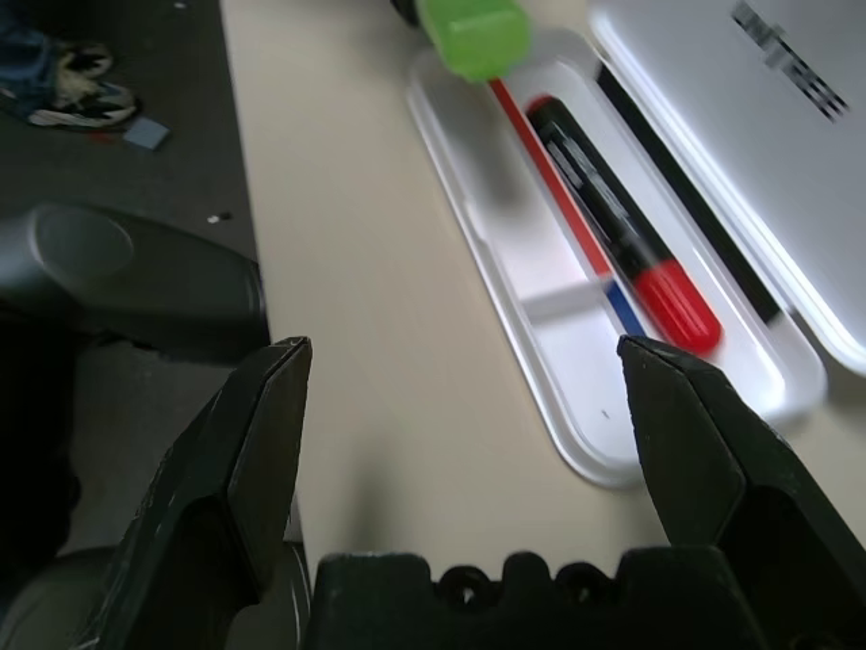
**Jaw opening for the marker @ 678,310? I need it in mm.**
18 millimeters

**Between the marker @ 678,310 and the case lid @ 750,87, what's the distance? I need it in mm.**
80 millimeters

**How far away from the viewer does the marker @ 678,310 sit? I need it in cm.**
17.4 centimeters

